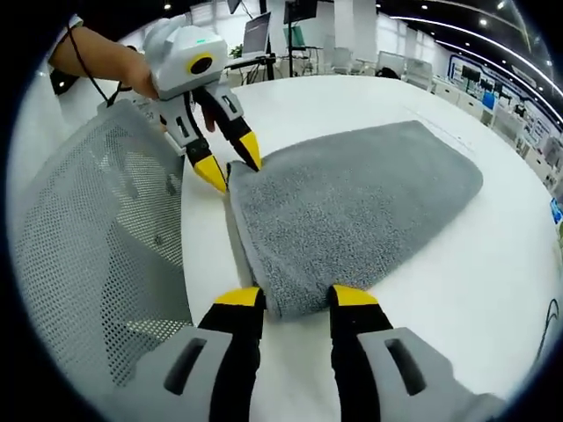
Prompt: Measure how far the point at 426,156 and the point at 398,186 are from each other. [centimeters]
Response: Looks like 10.6cm.

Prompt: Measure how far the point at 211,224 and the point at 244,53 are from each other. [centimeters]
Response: Looks like 108.9cm.

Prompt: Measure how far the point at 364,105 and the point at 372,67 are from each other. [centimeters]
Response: Looks like 306.4cm.

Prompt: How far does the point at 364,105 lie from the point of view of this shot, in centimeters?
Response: Its depth is about 39.6cm.

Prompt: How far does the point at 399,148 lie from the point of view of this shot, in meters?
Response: It's about 0.235m away.

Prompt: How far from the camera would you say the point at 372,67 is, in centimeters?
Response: That's 228.3cm.

